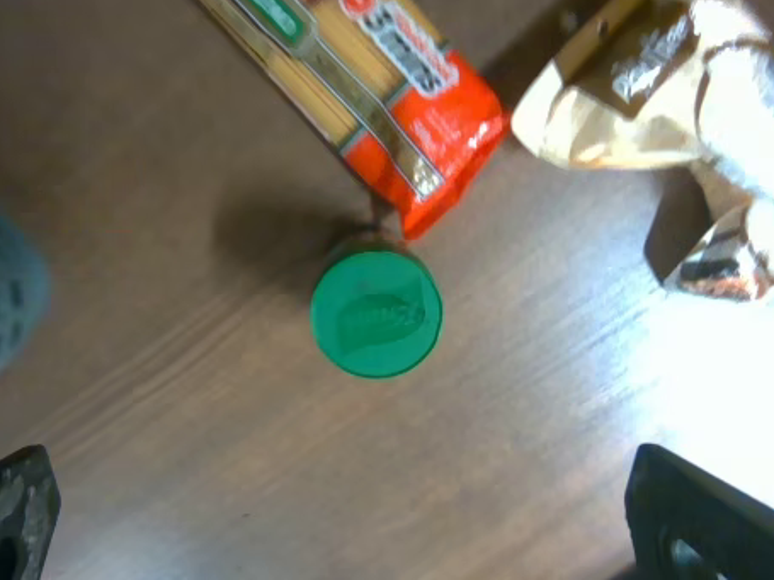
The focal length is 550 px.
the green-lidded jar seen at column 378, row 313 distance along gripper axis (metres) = 0.17
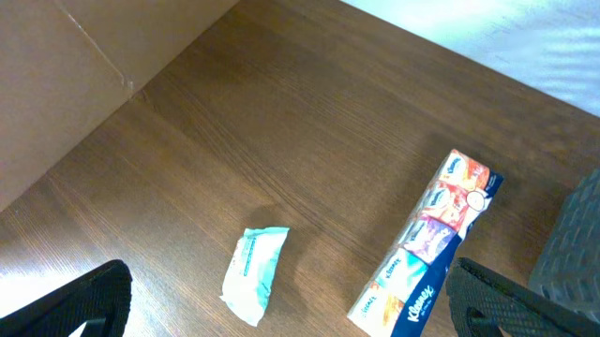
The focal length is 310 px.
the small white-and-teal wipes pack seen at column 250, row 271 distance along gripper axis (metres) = 0.22
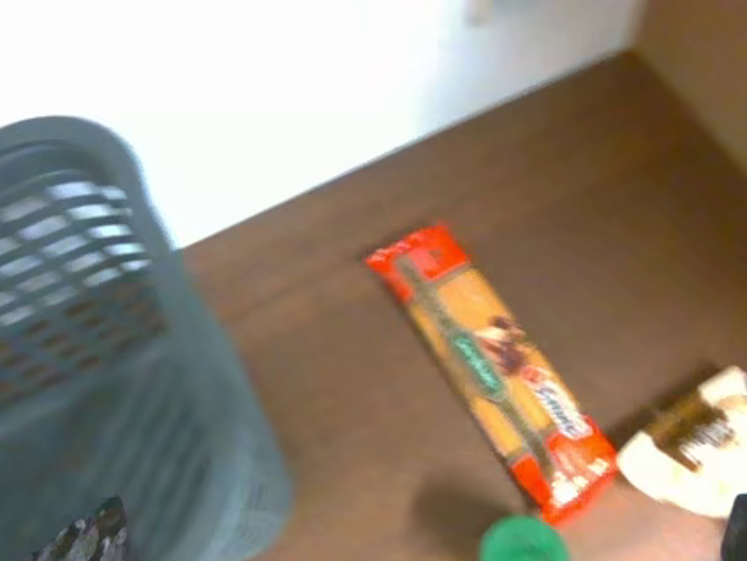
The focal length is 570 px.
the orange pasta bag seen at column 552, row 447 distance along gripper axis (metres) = 0.34
